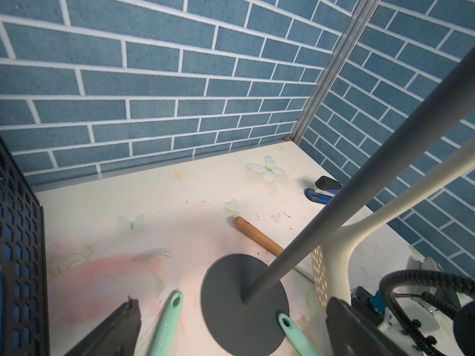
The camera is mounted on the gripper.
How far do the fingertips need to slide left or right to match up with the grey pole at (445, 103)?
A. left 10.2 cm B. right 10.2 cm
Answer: B. right 10.2 cm
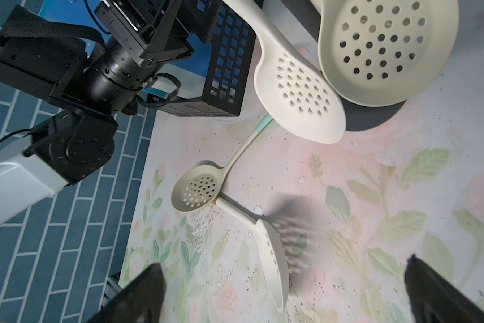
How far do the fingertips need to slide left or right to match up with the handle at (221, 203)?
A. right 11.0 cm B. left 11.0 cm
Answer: B. left 11.0 cm
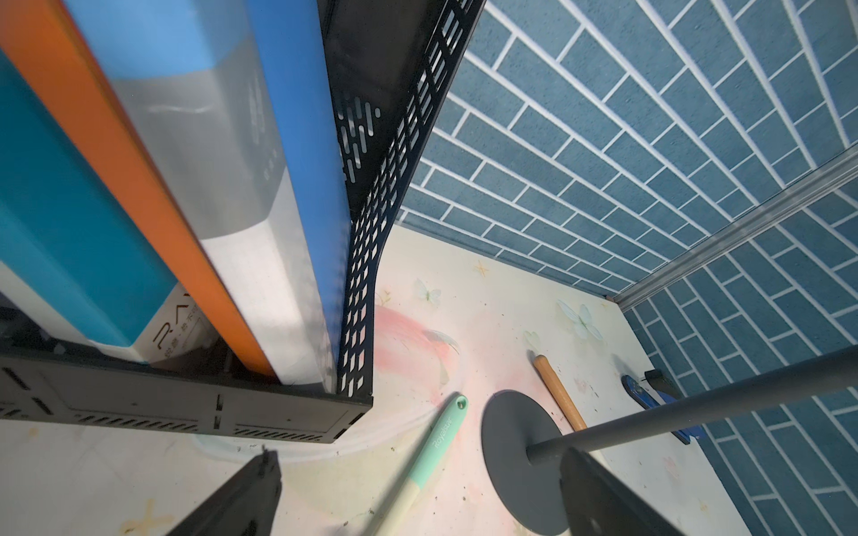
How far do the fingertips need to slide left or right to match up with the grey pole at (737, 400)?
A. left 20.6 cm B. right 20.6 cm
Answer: B. right 20.6 cm
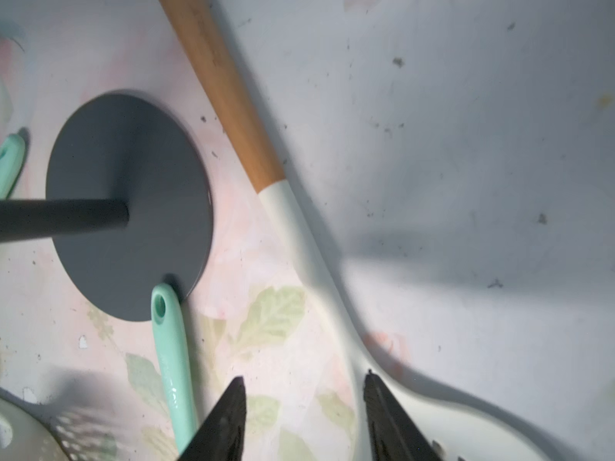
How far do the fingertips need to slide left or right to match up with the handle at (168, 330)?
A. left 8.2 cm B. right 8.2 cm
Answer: A. left 8.2 cm
